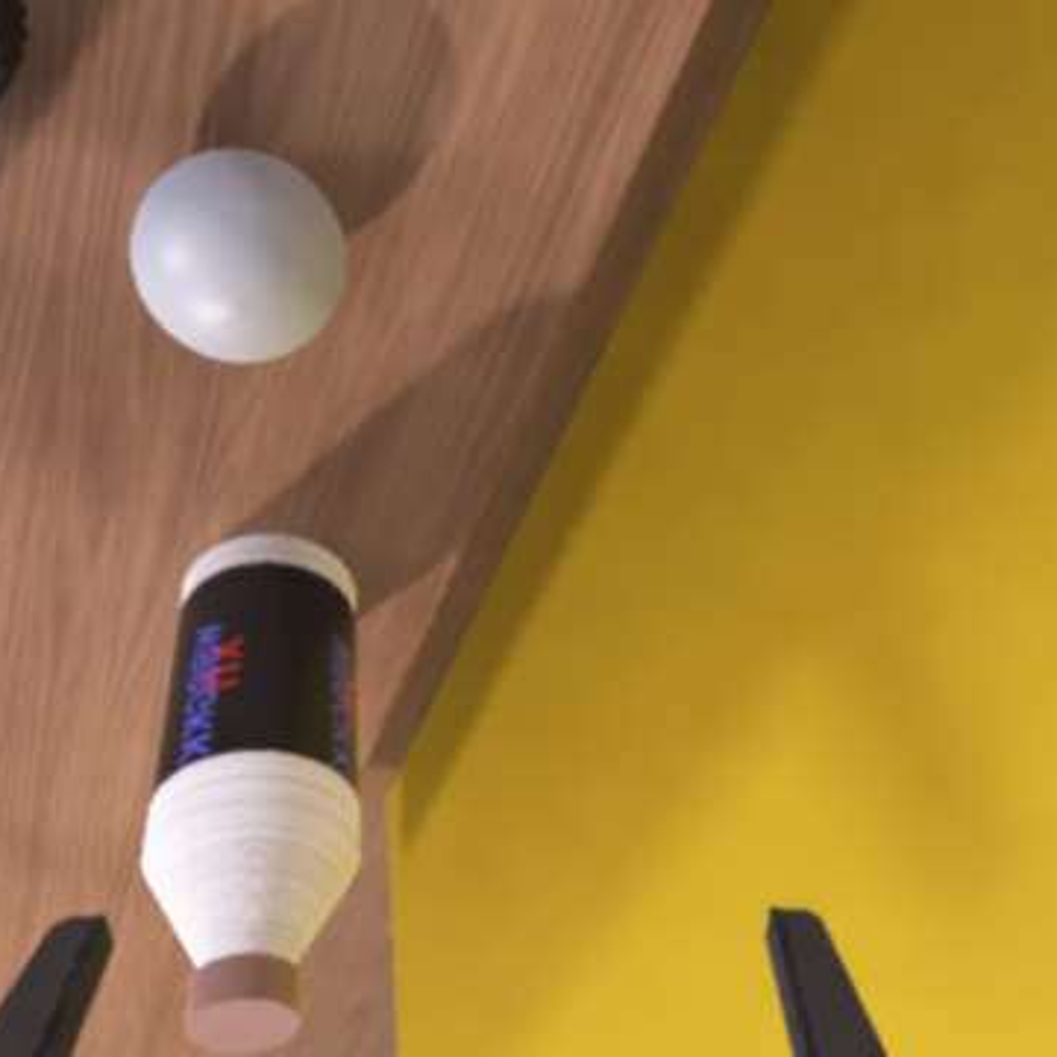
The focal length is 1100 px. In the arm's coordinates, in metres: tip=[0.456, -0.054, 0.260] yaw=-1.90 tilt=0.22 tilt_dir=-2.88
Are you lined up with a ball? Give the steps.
Ball: pixel (239, 256)
Going straight down, the gripper lands at: (380, 152)
Gap right in the image ≈ -0.038 m
Gap up in the image ≈ -0.003 m
Image right, in the arm's axes = (cos(yaw), sin(yaw)) = (cos(-1.90), sin(-1.90)) = (-0.323, -0.946)
Image up, in the arm's axes = (-sin(yaw), cos(yaw)) = (0.946, -0.323)
Move = gap right × image right + gap up × image up = -0.038 × (-0.323, -0.946) + (-0.003) × (0.946, -0.323) = (0.009, 0.037) m
New position = tip + move = (0.456, -0.054) + (0.009, 0.037) = (0.465, -0.017) m
Length of the move = √(0.009² + 0.037²) = 0.038 m
Lined up (within 0.02 m)? 0.038 ≥ 0.02, so no
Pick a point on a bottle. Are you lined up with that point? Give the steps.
Bottle: pixel (256, 779)
Going straight down, the gripper lands at: (380, 152)
Gap right in the image ≈ -0.052 m
Gap up in the image ≈ -0.139 m
Image right, in the arm's axes = (cos(yaw), sin(yaw)) = (cos(-1.90), sin(-1.90)) = (-0.323, -0.946)
Image up, in the arm's axes = (-sin(yaw), cos(yaw)) = (0.946, -0.323)
Move = gap right × image right + gap up × image up = -0.052 × (-0.323, -0.946) + (-0.139) × (0.946, -0.323) = (-0.115, 0.094) m
New position = tip + move = (0.456, -0.054) + (-0.115, 0.094) = (0.341, 0.040) m
Length of the move = √((-0.115)² + 0.094²) = 0.149 m
Lined up (within 0.02 m)? 0.149 ≥ 0.02, so no
